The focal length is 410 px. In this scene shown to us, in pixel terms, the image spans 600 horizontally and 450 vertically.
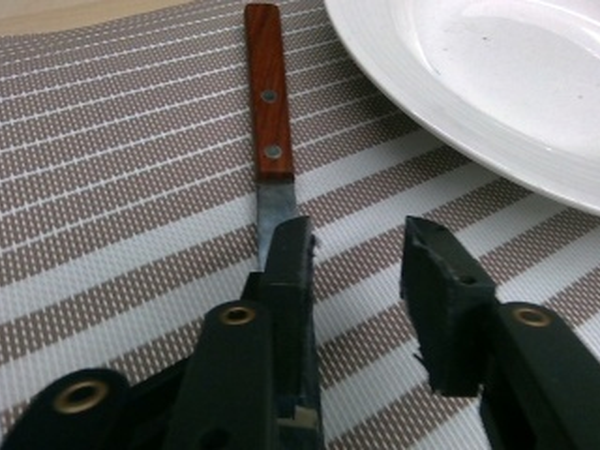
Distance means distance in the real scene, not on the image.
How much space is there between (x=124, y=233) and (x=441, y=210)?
106 millimetres

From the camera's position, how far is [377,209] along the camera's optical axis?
0.140 metres

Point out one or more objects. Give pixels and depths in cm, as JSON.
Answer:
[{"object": "wooden-handled table knife", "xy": [269, 111], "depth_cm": 15.0}, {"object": "round white ceramic plate", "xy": [524, 104], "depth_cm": 16.4}, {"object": "brown-and-white striped woven placemat", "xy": [113, 207], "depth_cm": 13.5}]

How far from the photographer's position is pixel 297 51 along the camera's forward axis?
18.0 cm

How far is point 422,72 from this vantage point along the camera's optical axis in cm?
13.5

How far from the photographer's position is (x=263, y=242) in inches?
5.00

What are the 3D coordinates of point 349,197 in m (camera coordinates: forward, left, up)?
(0.142, -0.018, 0.010)

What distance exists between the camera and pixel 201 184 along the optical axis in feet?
0.464

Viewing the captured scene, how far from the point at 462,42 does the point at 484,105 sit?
0.041 meters

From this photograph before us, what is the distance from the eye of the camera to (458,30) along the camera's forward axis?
0.186 meters

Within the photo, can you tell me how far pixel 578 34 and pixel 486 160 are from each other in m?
0.142

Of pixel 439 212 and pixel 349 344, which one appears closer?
pixel 349 344

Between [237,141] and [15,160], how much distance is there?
0.073 meters

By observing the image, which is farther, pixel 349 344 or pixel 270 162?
pixel 270 162

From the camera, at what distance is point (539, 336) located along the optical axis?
61 millimetres

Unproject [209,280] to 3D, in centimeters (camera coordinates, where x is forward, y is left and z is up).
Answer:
(12.4, 2.7, -1.7)

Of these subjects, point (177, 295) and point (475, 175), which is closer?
point (177, 295)

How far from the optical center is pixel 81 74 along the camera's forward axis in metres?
0.164
